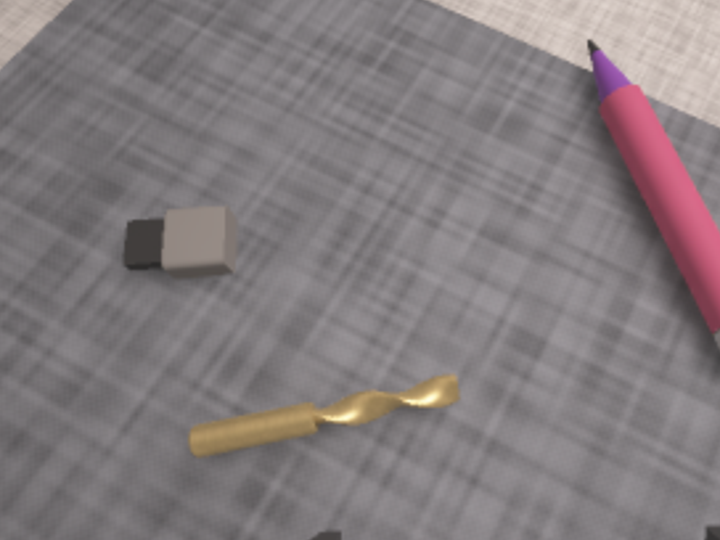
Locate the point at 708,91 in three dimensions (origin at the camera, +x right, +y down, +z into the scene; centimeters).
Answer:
(13.3, -6.9, 19.7)

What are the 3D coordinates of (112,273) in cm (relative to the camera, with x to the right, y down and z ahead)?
(-7.7, 0.2, 20.1)

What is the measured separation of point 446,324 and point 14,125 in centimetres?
17.0

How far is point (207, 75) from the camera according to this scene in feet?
0.751

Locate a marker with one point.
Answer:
[684,221]

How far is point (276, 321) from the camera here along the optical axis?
186mm

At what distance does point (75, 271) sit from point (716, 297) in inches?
8.00

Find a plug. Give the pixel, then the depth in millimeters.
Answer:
(183,242), 190 millimeters

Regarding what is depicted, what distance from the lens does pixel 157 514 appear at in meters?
0.169

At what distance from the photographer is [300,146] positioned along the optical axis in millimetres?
211

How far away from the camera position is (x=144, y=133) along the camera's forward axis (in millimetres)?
222

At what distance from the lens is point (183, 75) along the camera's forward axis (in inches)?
9.06

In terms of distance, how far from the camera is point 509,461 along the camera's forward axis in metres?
0.158

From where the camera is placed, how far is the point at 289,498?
0.165m
